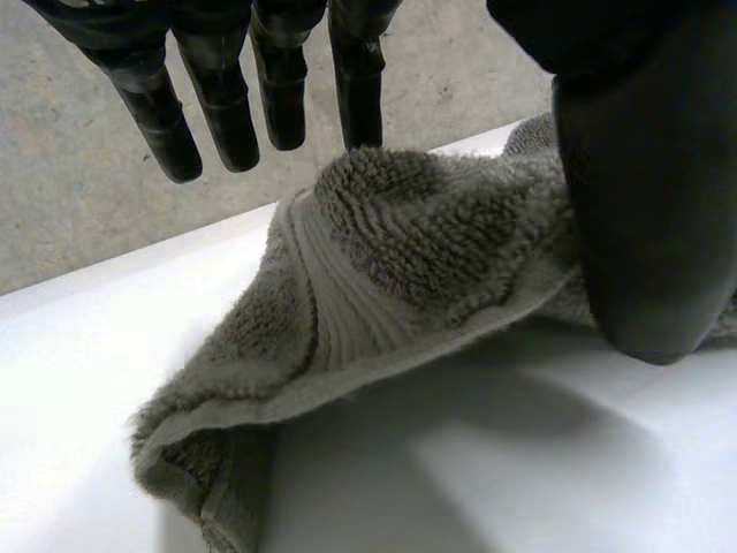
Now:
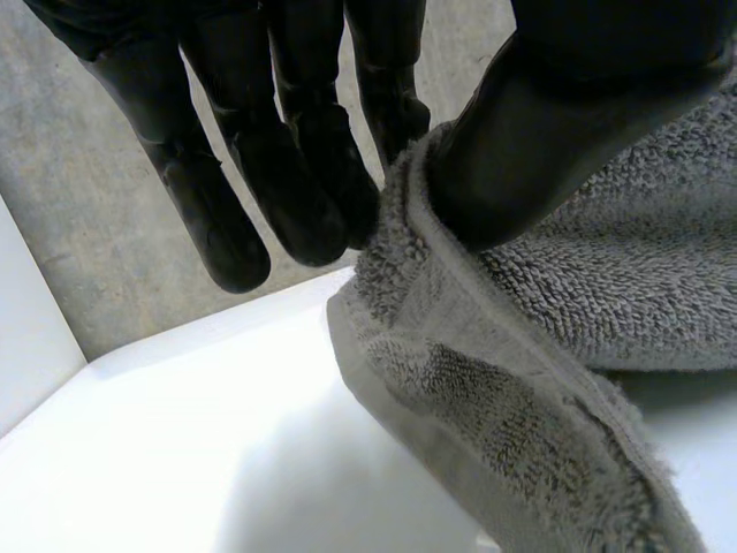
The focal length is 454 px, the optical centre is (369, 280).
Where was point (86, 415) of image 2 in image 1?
out of view
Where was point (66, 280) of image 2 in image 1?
out of view
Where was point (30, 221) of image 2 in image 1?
out of view
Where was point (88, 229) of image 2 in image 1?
out of view
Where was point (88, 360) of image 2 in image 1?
out of view
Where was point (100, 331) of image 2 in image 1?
out of view
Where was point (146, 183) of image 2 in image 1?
out of view
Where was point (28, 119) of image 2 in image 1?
out of view
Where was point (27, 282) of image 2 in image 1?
out of view
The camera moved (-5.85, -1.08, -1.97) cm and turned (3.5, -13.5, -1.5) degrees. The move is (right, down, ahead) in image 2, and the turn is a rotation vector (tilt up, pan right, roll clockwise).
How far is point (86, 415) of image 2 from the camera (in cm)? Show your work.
Same point in image 1: out of view, so can't triangulate
Estimated depth ≈ 39.8 cm
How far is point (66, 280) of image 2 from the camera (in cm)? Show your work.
Same point in image 1: out of view, so can't triangulate
Estimated depth ≈ 58.1 cm
